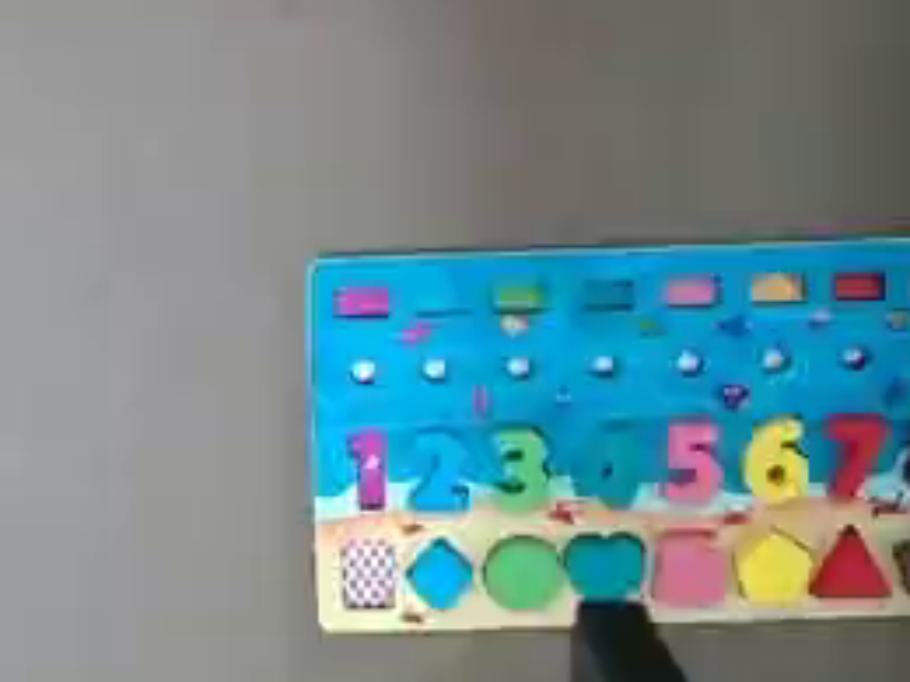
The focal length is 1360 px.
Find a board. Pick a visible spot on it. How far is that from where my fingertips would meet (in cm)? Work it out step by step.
Where the fingertips would meet: at (182, 620), depth ≈ 15.6 cm
Board: at (890, 424), depth ≈ 62.3 cm
Ahead = object depth − fingertip depth = 62.3 − 15.6 = 46.7 cm
Right of the fingertips ≈ 30.2 cm
Down from the fingertips ≈ 6.2 cm
Distance = √(ahead² + right² + down²) = √(46.7² + 30.2² + 6.2²) = 56.0 cm
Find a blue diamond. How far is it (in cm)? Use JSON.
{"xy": [439, 571], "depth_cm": 63.2}
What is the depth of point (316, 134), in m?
0.612
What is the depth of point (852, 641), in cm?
64.2
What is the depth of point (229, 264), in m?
0.621
